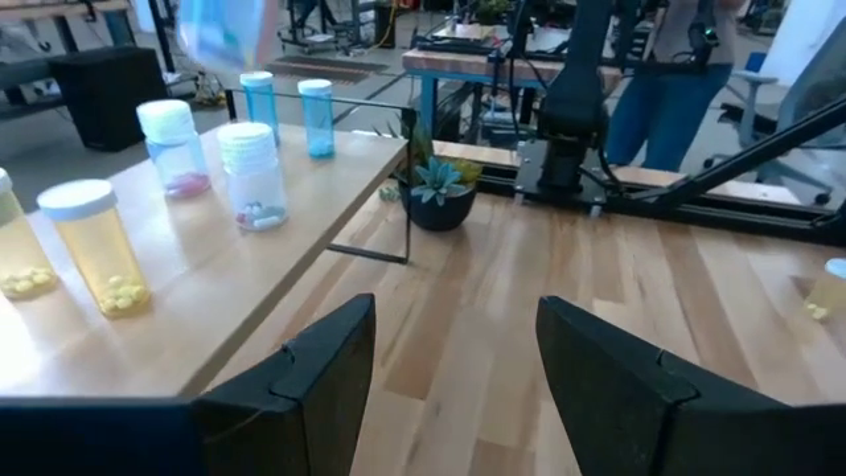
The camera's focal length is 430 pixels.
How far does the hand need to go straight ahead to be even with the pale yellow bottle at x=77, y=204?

7.5 centimetres

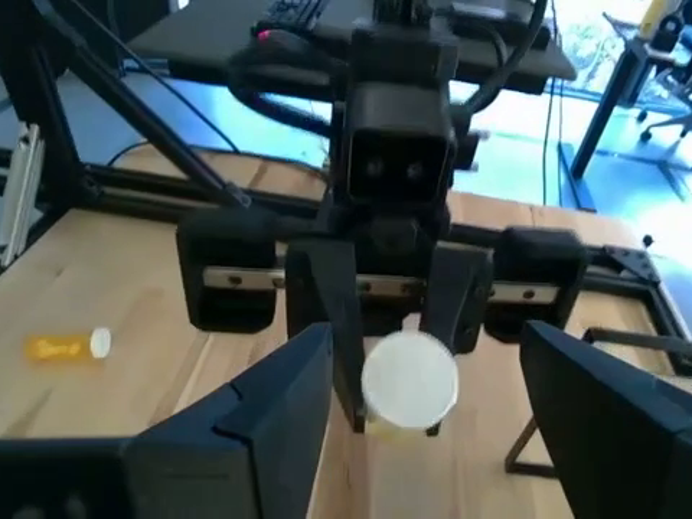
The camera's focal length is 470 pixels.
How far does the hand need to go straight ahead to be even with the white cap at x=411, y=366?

2.6 centimetres

